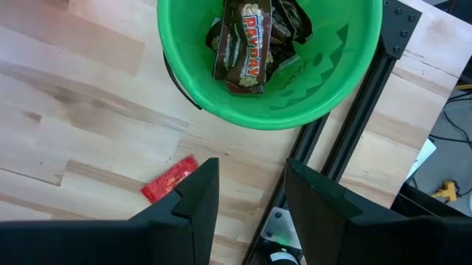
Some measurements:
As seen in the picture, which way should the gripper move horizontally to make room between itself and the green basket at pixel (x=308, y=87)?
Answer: left
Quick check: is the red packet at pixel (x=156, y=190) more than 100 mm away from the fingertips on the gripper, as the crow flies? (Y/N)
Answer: Y
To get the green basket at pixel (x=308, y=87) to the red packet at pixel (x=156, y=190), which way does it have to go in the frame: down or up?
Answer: down
